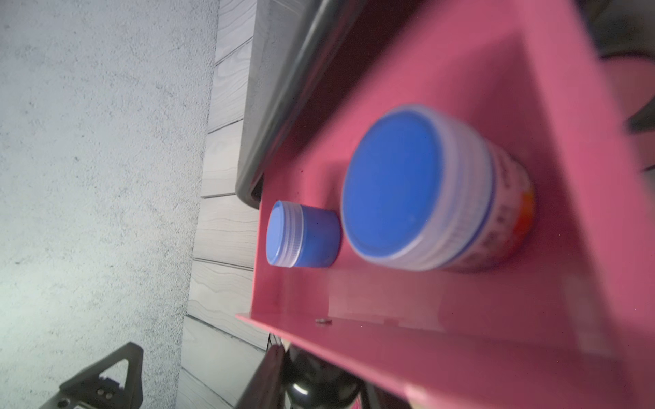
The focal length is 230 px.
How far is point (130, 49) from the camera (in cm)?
41.5
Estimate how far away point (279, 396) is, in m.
0.08
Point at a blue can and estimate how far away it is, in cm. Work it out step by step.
Location: (303, 232)
Edges: (300, 266), (307, 206)
Apparent span = √((307 − 300)² + (266 − 206)²) = 60 px
Physical span ≈ 3.3 cm
Distance from the camera = focal length × physical span / apparent span = 230 × 3.3 / 60 = 12.7 cm
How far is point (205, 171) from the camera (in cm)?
49.8
